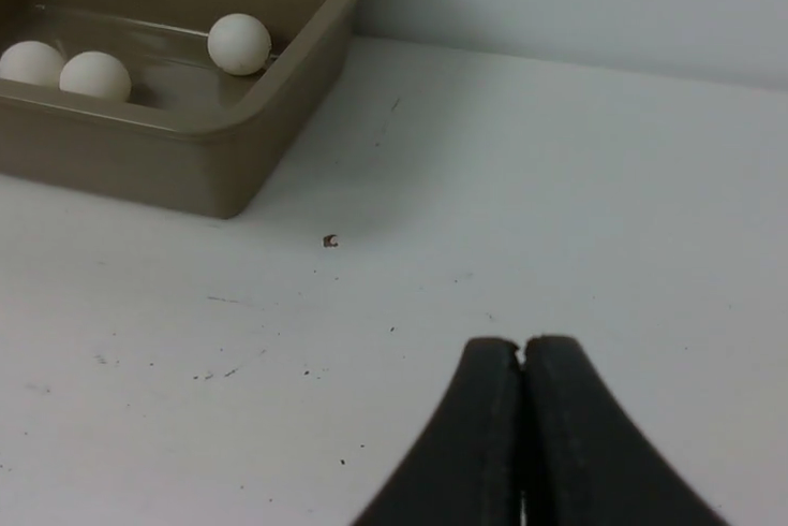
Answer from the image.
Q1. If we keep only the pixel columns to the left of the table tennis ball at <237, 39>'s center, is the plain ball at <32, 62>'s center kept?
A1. yes

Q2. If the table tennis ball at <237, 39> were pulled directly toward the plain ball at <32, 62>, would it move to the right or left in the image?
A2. left

